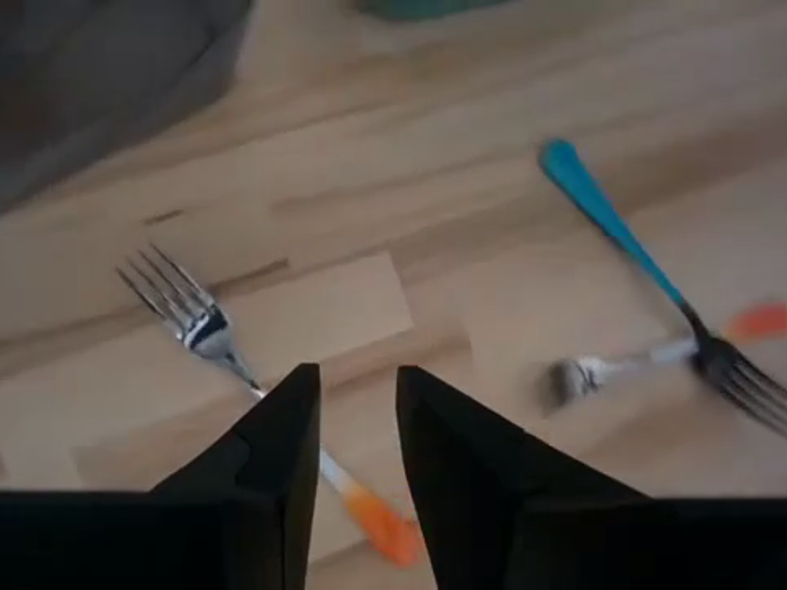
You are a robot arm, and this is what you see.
Prompt: Suppose a fan blew on the teal-handled fork seen at (650, 272) from the side that faces away from the centre of the picture. Which way would it get pushed, right or left?
Response: left

Prompt: Which direction in the camera image, left or right, would you advise sending the gripper so it ends up nearer the teal-handled fork seen at (650, 272)?
Response: right

